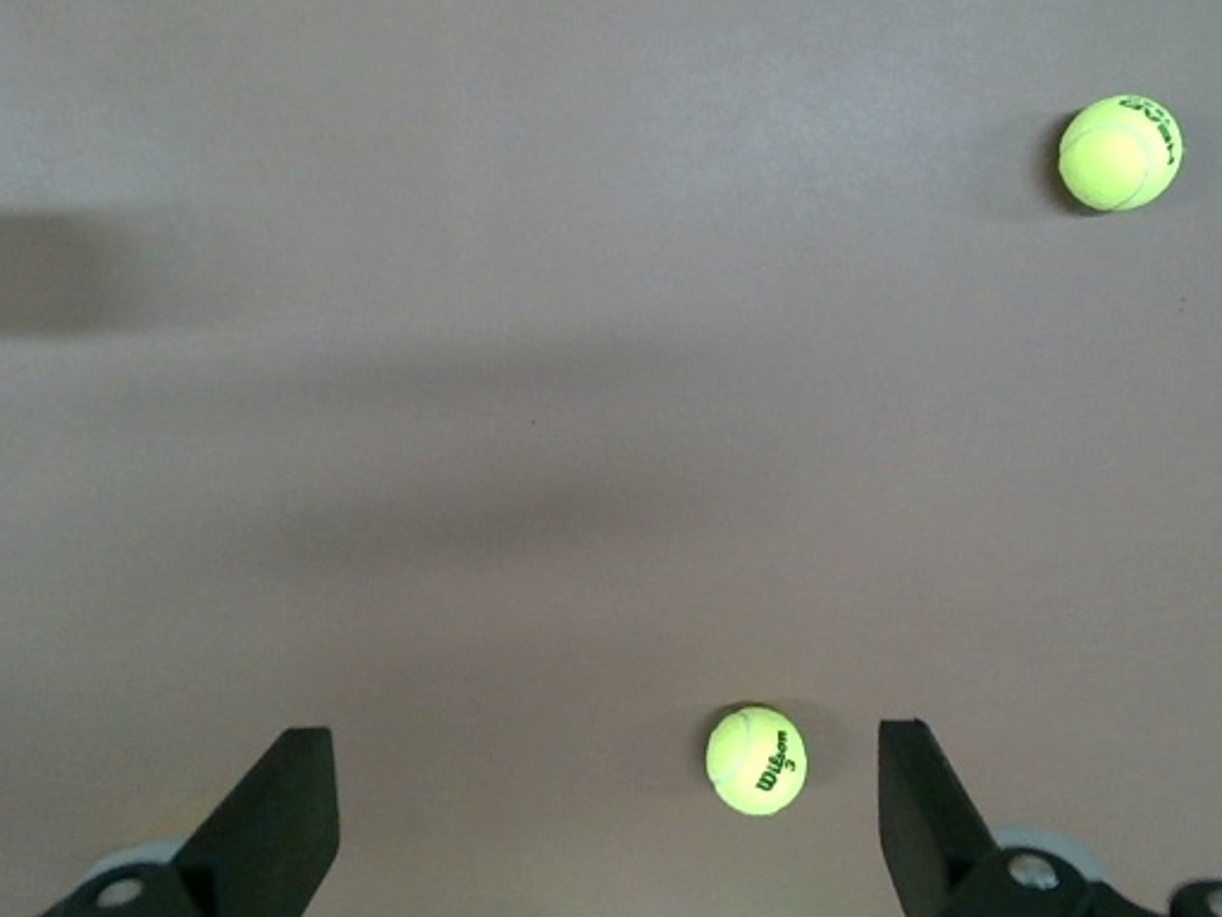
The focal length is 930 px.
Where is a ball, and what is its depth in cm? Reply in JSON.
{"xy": [1122, 146], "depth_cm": 52.8}
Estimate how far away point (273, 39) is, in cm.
57.6
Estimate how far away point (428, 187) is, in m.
0.592
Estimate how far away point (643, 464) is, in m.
0.623
